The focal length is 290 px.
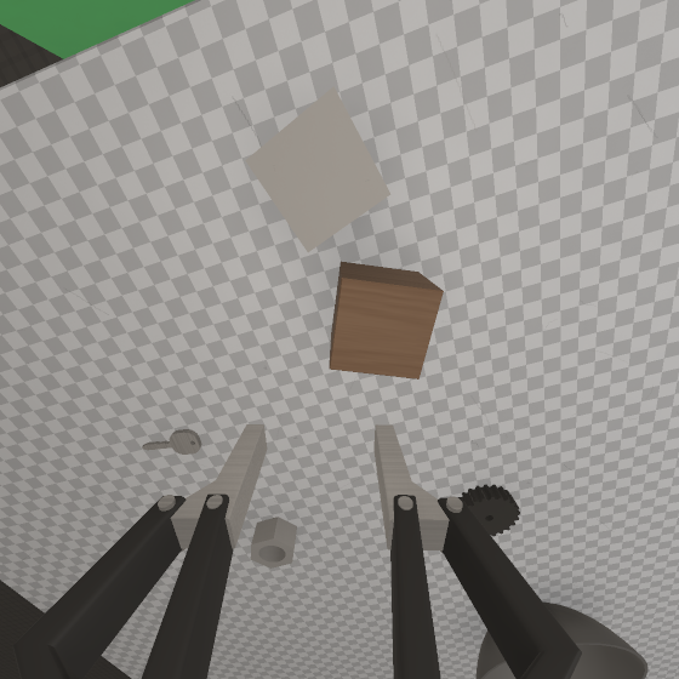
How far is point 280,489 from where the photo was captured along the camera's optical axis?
0.858ft

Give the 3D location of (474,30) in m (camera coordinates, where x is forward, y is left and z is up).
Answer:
(0.138, -0.064, 0.146)

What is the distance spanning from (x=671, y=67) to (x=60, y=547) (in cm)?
58.0

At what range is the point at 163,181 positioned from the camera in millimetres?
163

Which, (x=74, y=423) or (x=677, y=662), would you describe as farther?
(x=677, y=662)

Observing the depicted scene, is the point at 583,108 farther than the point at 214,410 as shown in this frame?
No

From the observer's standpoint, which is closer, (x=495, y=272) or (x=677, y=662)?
(x=495, y=272)

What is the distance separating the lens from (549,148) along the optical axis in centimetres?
15.8

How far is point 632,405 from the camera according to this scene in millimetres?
226

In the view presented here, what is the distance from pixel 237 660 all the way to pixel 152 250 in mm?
528

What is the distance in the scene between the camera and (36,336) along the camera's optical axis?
0.659ft

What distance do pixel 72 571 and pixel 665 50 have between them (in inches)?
24.00

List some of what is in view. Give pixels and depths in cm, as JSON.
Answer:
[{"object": "bowl", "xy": [592, 657], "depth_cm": 33.8}, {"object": "cube", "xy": [382, 320], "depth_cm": 14.5}, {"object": "nut", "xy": [273, 536], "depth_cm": 25.9}, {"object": "gear", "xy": [492, 507], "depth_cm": 25.3}, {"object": "key", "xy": [178, 443], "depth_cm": 23.5}]

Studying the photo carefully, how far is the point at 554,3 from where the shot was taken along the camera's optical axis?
0.442ft

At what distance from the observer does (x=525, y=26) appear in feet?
0.452

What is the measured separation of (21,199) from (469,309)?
0.276m

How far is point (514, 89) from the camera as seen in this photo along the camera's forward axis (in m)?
0.147

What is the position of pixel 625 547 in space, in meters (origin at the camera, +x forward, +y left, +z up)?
(0.296, -0.289, -0.211)
